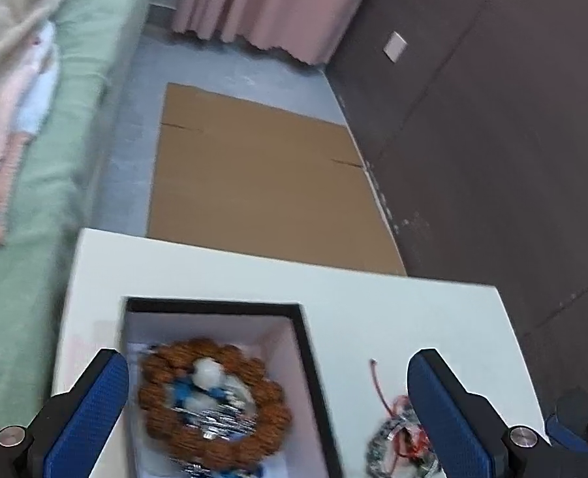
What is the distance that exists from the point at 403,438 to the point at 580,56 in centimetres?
83.6

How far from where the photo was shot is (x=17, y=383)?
18.8cm

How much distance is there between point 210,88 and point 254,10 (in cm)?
43.1

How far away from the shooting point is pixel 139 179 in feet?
3.00

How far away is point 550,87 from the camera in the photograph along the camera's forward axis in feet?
2.33

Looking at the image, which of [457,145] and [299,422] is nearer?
[299,422]

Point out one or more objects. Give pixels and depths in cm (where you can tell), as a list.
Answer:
- white table (405, 311): 35.7 cm
- dark wall (555, 83): 69.6 cm
- black box (320, 409): 20.8 cm
- brown bead bracelet (158, 416)

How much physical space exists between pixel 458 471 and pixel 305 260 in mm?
897

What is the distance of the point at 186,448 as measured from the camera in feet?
0.59

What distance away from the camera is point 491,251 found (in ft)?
2.75

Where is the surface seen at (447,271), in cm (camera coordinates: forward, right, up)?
(95.8, 38.6, -8.2)

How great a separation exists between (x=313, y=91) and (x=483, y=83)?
0.82 m

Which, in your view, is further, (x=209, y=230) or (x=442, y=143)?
(x=442, y=143)

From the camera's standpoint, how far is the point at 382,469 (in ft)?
0.81

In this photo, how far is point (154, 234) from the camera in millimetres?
836

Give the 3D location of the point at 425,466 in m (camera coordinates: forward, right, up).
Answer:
(0.261, 0.104, -0.173)

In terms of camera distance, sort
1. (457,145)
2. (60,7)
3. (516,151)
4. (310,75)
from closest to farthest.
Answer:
(60,7)
(516,151)
(457,145)
(310,75)

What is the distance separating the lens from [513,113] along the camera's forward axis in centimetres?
80.9
